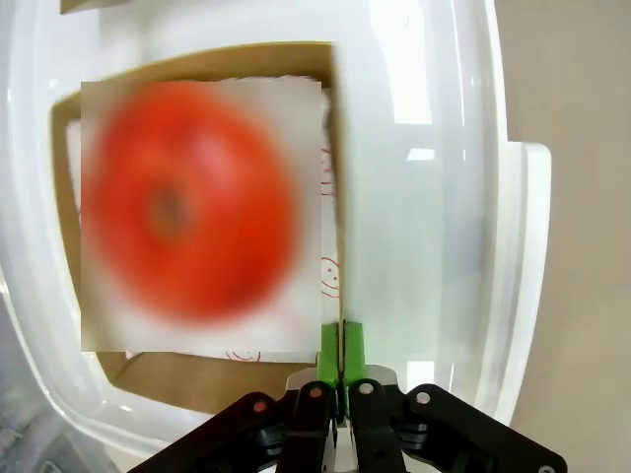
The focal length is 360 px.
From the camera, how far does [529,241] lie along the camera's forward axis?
0.349 ft

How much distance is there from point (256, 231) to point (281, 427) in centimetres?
6.6

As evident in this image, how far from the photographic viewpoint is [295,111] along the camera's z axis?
4.57 inches

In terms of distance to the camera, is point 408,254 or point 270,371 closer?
point 408,254

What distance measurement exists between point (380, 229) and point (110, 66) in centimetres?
15.1

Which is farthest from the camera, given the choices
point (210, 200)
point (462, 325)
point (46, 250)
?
point (46, 250)

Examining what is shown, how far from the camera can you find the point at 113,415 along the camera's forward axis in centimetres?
20.8

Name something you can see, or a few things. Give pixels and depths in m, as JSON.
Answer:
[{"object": "donut", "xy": [187, 202], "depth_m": 0.120}]

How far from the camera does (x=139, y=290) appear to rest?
0.131 meters

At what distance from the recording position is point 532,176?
10.0cm

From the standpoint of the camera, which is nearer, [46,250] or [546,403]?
[546,403]

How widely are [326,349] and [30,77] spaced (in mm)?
234

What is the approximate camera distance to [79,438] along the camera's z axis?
0.213 m

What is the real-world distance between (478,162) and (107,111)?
0.461 ft

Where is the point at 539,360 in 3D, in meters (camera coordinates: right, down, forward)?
(0.113, 0.059, 0.148)

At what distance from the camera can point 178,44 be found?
13.3cm

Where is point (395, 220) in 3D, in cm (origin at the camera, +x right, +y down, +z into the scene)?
(3.1, -0.8, 13.6)

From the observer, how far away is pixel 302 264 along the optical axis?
0.433 feet
